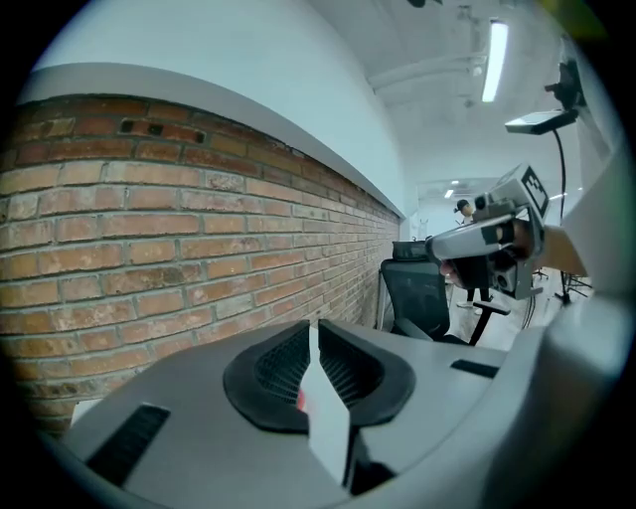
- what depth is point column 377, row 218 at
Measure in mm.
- The depth is 1405 millimeters.
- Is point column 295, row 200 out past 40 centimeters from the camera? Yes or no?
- yes
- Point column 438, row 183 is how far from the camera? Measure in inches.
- That's 99.0 inches.
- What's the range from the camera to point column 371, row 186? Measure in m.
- Estimated at 0.906 meters.
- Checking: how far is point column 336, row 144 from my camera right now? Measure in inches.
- Point column 336, row 144 sits about 20.1 inches away.
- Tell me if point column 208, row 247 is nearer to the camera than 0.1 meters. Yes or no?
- no
